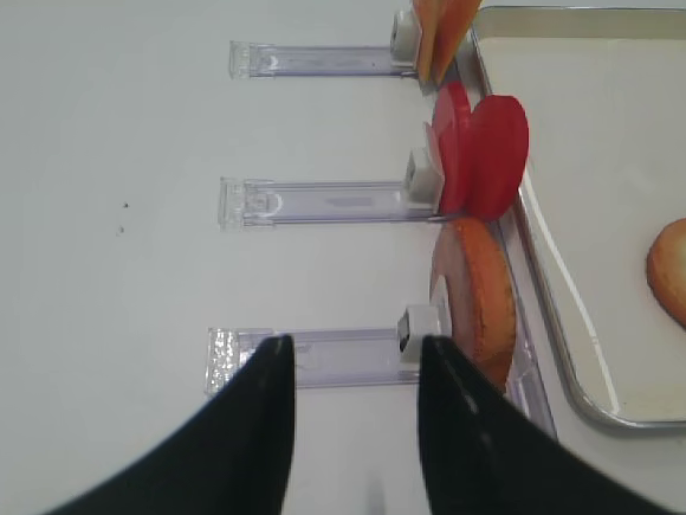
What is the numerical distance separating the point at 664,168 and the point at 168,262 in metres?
0.361

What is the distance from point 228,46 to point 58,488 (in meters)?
0.366

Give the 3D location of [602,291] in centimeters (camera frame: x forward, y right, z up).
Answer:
(37.0, 16.6, -2.2)

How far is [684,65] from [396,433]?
40.1 cm

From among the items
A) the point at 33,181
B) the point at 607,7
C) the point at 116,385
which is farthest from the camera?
the point at 607,7

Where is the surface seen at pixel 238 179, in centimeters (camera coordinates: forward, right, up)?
(42.8, -7.8, 5.8)

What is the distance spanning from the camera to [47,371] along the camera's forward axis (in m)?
0.350

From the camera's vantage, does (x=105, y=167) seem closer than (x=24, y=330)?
No

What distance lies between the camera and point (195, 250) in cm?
39.4

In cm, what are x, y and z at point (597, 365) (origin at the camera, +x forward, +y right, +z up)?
(34.4, 15.0, -6.3)

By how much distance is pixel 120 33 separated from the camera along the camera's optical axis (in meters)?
0.516

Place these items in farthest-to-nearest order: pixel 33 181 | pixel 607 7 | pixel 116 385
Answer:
pixel 607 7 > pixel 33 181 > pixel 116 385

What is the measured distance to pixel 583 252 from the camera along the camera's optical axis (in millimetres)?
386

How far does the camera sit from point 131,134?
45.3cm

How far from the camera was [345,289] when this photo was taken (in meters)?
0.377

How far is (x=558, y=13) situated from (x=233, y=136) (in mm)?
304

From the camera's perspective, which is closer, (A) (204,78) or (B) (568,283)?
(B) (568,283)

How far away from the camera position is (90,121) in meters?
0.460

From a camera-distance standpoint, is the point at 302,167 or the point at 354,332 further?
the point at 302,167

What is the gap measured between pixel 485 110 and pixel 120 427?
27.6cm

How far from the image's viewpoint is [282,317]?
36.6cm

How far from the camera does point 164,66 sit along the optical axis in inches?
19.44

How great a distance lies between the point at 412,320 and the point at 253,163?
0.653ft
